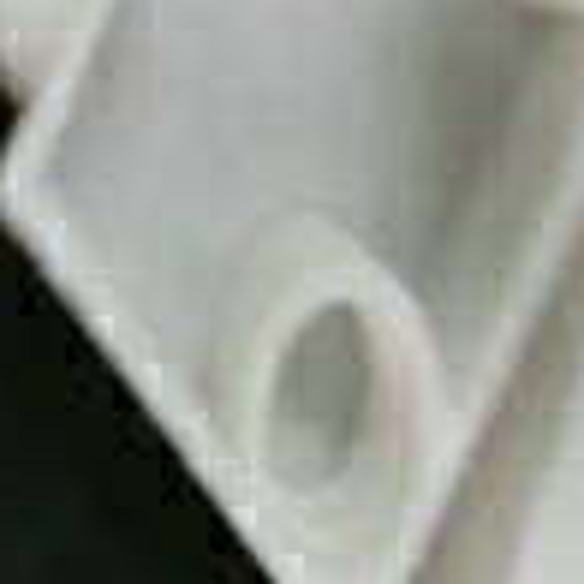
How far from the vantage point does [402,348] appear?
0.154m

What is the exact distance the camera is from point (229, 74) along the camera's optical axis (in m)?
0.167

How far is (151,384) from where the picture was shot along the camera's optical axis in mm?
145

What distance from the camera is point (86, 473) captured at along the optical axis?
0.167m

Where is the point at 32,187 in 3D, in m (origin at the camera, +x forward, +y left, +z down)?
(0.139, 0.039, -0.009)

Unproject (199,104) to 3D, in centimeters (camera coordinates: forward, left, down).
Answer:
(16.6, 1.6, -1.9)

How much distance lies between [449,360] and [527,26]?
0.040 metres

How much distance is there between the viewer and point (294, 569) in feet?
0.497

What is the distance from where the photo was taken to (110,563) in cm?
17.0

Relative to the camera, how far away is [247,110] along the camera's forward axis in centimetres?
16.8

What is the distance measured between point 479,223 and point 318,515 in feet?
0.147

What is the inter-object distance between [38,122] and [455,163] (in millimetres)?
79

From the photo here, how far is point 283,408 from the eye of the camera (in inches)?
6.66

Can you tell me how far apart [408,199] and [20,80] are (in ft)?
0.238

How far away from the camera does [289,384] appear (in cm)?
17.0

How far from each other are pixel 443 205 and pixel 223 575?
5.6 centimetres

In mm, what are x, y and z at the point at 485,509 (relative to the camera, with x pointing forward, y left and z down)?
(164, -32, 21)

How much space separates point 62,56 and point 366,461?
65 mm
